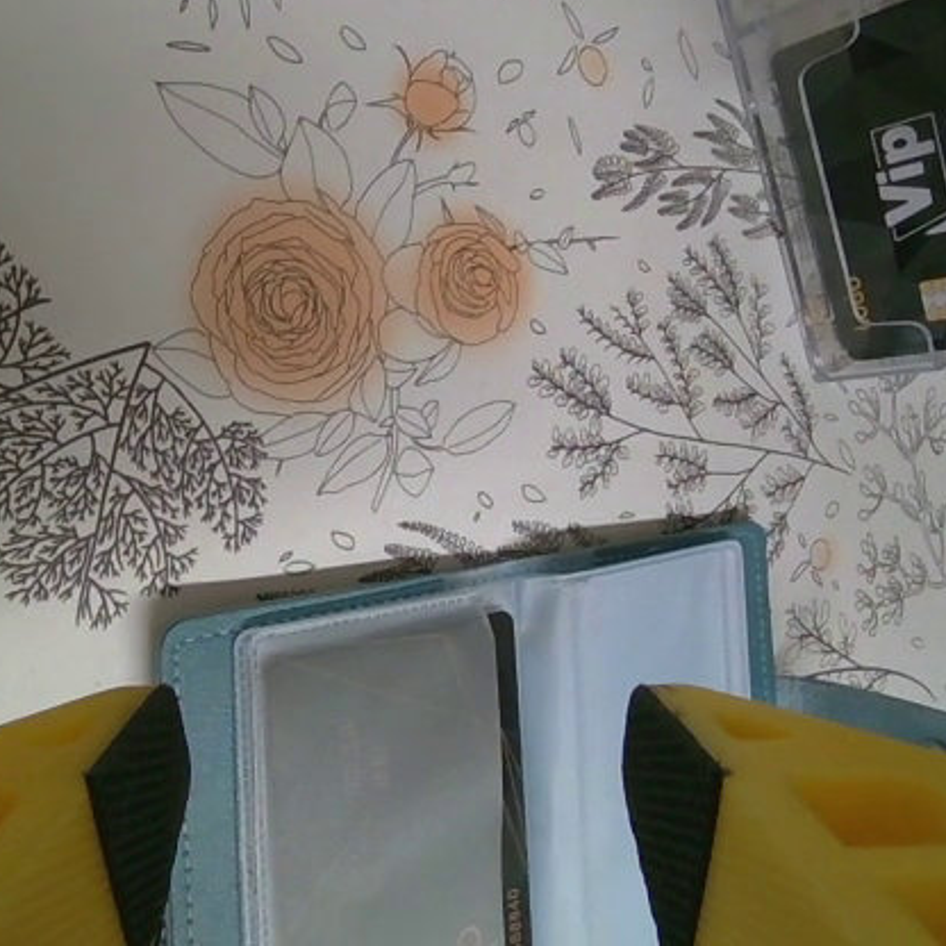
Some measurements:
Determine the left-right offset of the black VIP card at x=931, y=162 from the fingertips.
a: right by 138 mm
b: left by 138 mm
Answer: a
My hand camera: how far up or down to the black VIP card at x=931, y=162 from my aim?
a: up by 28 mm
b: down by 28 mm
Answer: a
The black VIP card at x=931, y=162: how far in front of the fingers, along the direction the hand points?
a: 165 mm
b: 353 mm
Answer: a
